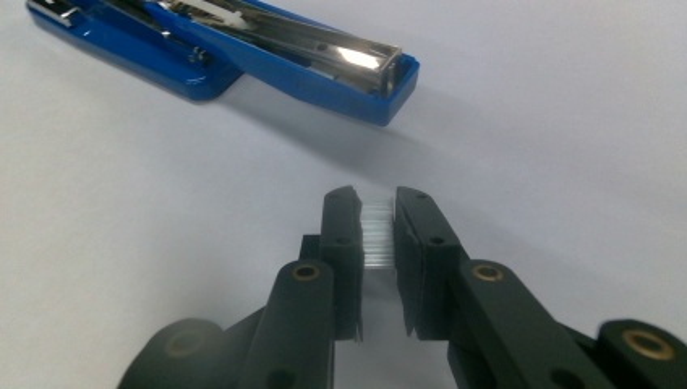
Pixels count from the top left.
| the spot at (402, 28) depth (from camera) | 17.7 cm |
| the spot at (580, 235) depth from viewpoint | 12.1 cm |
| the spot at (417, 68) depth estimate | 11.4 cm |
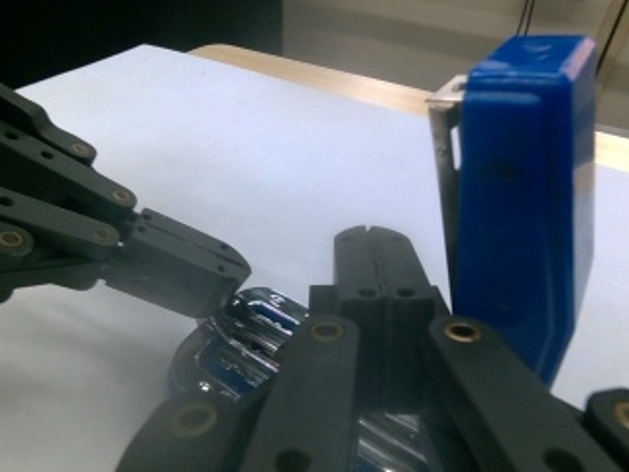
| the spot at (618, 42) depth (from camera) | 108.4 cm |
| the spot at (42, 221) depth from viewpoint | 10.9 cm |
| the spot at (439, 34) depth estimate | 125.0 cm |
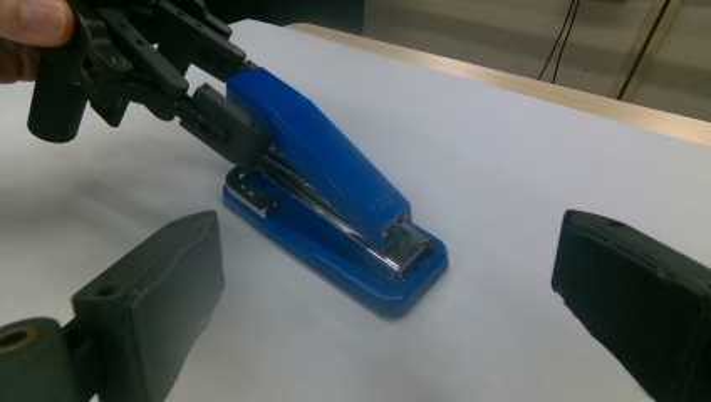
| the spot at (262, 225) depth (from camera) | 19.4 cm |
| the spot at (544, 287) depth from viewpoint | 17.1 cm |
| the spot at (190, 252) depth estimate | 7.3 cm |
